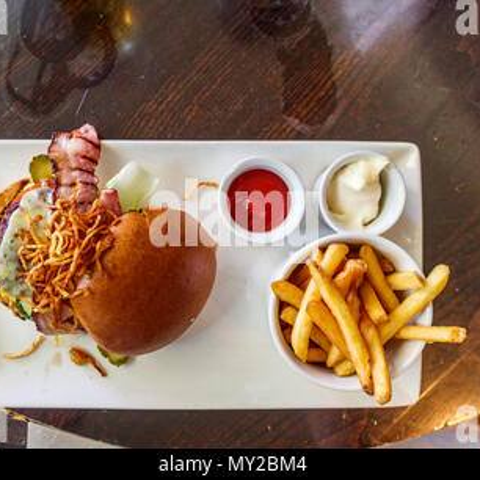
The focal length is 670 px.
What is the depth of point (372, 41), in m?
0.577
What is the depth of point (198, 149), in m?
0.535
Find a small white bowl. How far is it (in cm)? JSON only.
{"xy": [392, 349], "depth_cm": 48.2}
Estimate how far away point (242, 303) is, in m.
0.536
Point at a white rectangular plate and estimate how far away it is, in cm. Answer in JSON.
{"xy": [220, 328], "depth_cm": 53.6}
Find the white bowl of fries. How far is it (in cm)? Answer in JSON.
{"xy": [355, 312], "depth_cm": 45.4}
